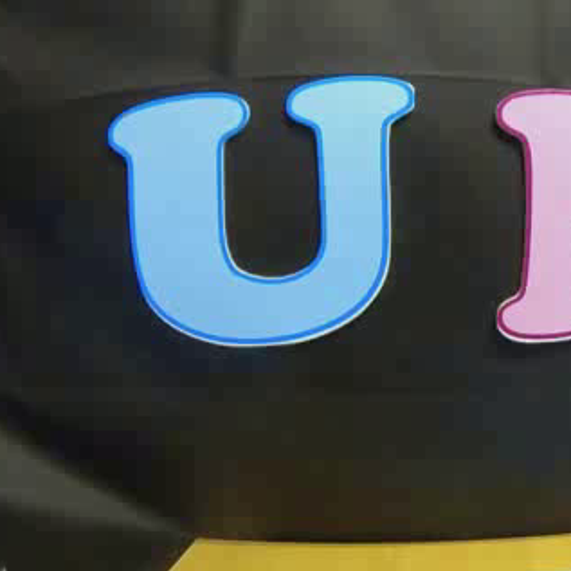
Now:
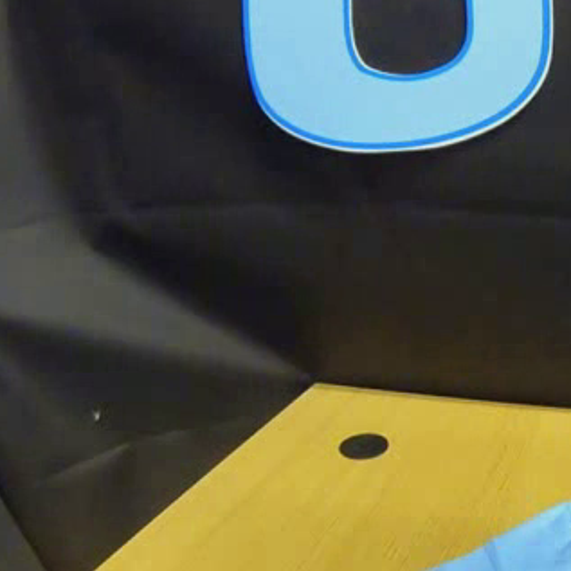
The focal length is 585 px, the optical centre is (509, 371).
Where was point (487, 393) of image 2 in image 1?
[349, 534]
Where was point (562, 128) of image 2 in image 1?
[397, 311]
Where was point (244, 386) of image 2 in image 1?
[135, 543]
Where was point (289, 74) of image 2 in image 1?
[171, 273]
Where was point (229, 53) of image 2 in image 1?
[116, 242]
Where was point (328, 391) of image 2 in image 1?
[212, 546]
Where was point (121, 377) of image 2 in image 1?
[27, 535]
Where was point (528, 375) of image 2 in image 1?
[382, 517]
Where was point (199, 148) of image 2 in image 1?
[87, 327]
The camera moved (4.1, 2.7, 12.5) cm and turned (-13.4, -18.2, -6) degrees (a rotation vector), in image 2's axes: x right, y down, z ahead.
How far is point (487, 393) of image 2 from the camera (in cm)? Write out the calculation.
In image 1: (349, 534)
Lens distortion: too large to triangulate
Depth by eye ≈ 65.9 cm
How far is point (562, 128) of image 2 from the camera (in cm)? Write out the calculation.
In image 1: (397, 311)
Lens distortion: too large to triangulate
Depth by eye ≈ 45.0 cm
